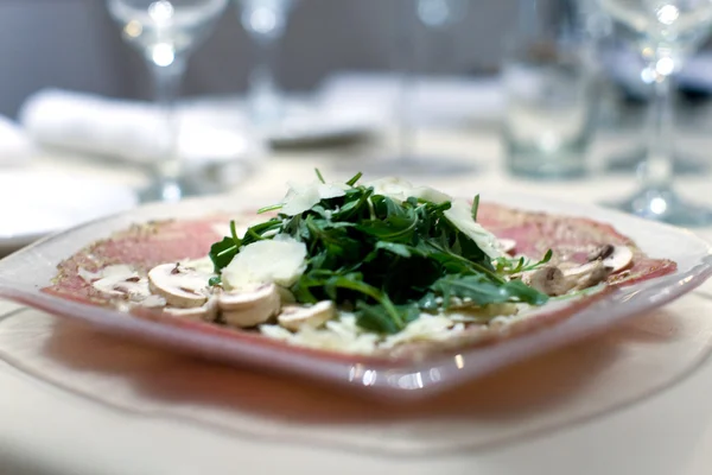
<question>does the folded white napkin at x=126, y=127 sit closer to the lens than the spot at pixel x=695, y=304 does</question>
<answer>No</answer>
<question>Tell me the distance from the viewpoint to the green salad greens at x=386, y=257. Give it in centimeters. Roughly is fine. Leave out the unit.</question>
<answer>54</answer>
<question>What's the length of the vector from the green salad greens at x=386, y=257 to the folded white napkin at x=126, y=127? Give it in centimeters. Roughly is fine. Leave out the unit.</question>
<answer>53</answer>
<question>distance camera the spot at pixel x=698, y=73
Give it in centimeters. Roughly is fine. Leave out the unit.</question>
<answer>140</answer>
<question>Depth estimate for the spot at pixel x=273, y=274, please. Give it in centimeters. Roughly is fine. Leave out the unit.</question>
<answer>53</answer>
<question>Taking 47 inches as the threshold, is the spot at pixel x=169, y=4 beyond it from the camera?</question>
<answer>No</answer>
